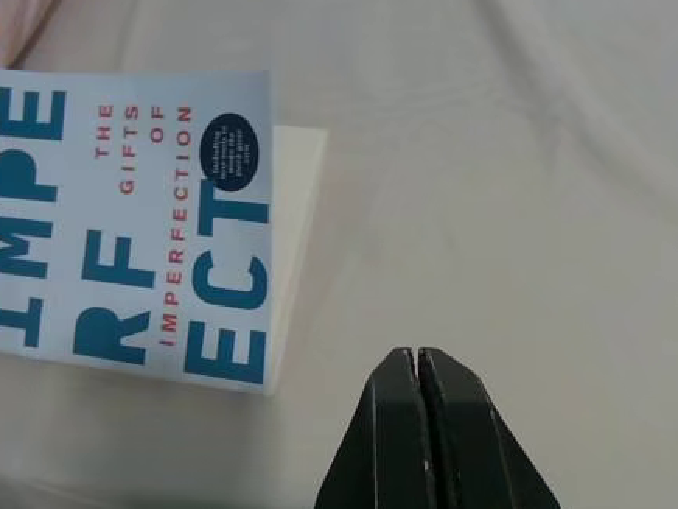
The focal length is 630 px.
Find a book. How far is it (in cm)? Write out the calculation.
Position in the image: (108, 196)
Opposite edges: (99, 367), (107, 76)
Apparent size = √((107 - 99)² + (367 - 76)²) = 291 px
Physical size ≈ 14.8 cm
Depth = focal length · physical size / apparent size = 630 · 14.8 / 291 = 32.0 cm
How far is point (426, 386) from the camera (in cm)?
9.3
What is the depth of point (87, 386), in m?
0.32
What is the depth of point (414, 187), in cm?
34.0
